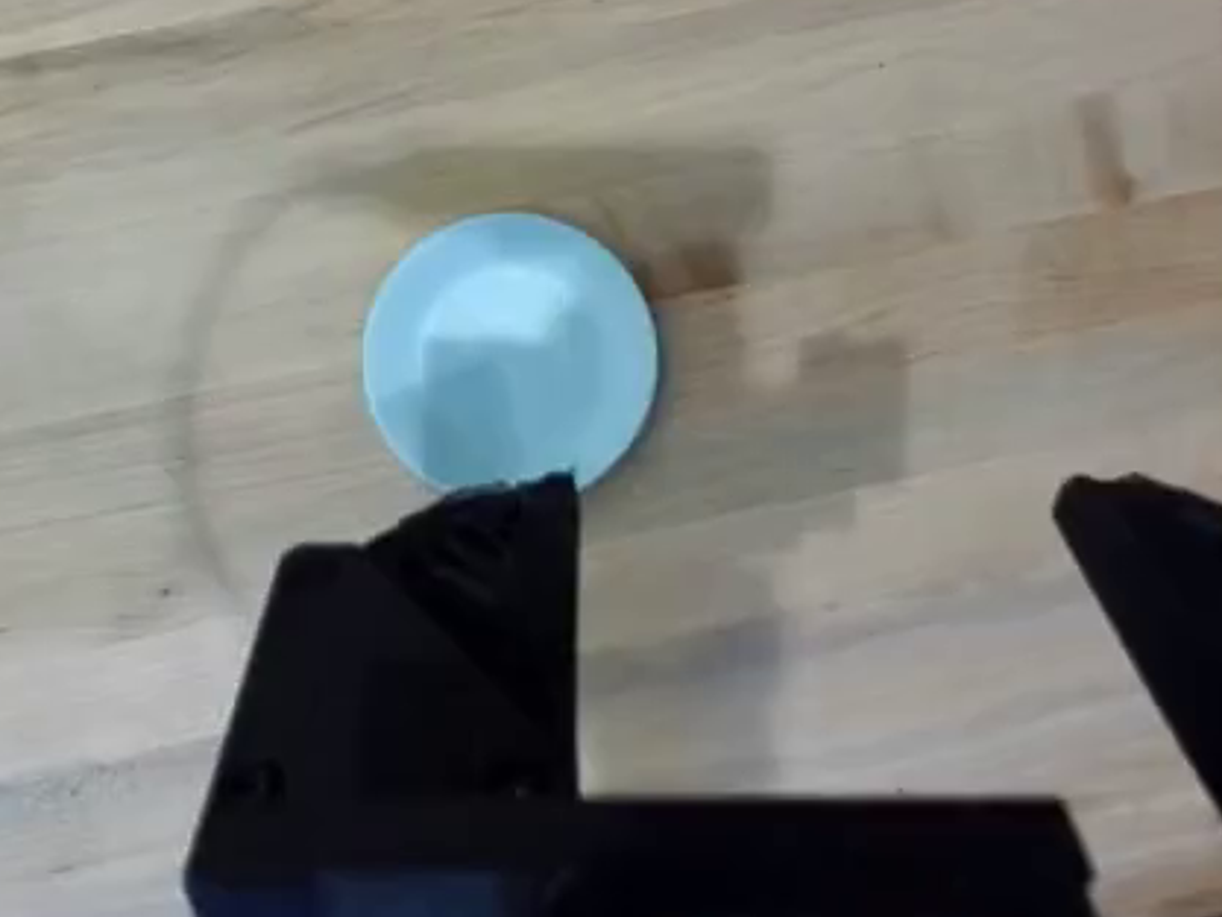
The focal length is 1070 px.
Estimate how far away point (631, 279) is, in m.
0.42
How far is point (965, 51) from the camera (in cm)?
42.0
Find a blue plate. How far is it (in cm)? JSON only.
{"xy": [514, 353], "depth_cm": 42.2}
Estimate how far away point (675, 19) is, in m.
0.41
